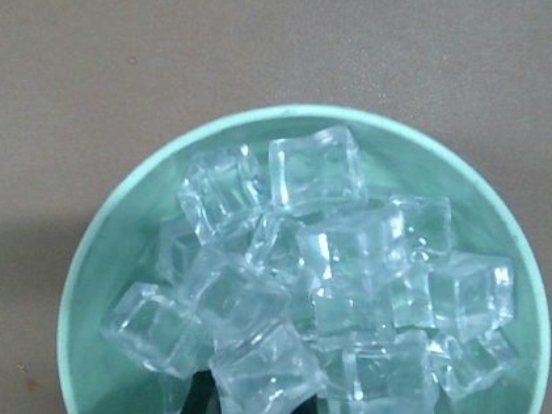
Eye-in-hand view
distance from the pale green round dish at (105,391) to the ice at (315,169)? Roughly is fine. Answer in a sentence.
The 3D distance between the pale green round dish at (105,391) and the ice at (315,169) comes to 0.09 m.
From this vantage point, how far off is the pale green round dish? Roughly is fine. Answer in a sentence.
The distance from the camera to the pale green round dish is 0.15 m.
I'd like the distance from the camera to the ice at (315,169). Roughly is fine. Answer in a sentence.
In camera coordinates, the ice at (315,169) has a depth of 0.15 m.
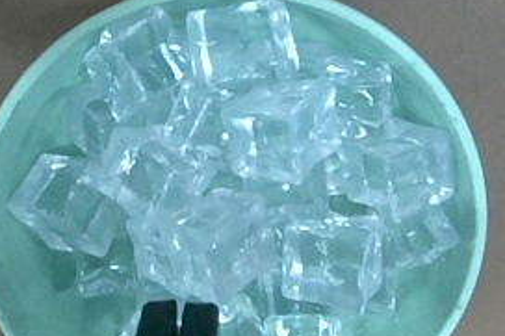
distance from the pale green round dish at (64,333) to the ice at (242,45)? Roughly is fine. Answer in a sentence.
The 3D distance between the pale green round dish at (64,333) and the ice at (242,45) comes to 0.10 m.
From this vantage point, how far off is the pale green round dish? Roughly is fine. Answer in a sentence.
The distance from the camera to the pale green round dish is 0.20 m.
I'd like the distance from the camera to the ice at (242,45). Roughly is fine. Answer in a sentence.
In camera coordinates, the ice at (242,45) has a depth of 0.18 m.
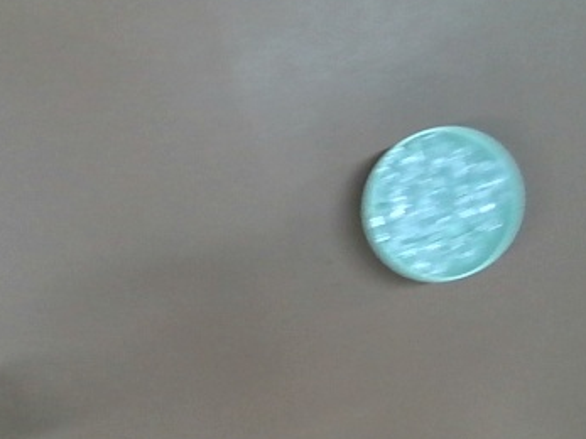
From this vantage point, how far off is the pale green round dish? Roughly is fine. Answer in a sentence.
The distance from the camera to the pale green round dish is 0.58 m.
